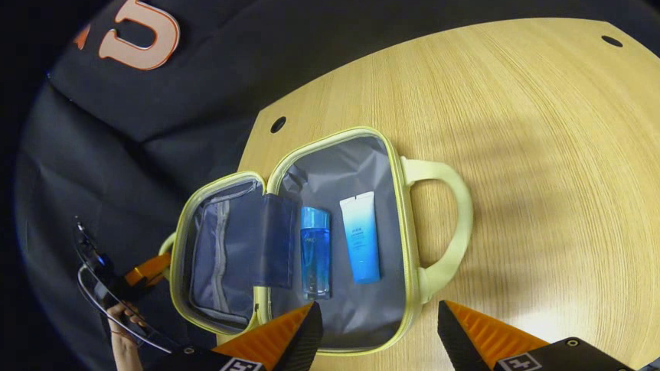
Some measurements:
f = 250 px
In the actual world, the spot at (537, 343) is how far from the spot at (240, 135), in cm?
73.6
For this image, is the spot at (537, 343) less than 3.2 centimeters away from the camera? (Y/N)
N
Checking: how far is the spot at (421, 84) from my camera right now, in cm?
37.5
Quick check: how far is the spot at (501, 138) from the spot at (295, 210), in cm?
33.2
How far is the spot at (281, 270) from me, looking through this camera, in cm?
33.5
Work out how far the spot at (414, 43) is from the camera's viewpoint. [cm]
44.0
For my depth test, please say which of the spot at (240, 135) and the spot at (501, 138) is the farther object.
spot at (240, 135)
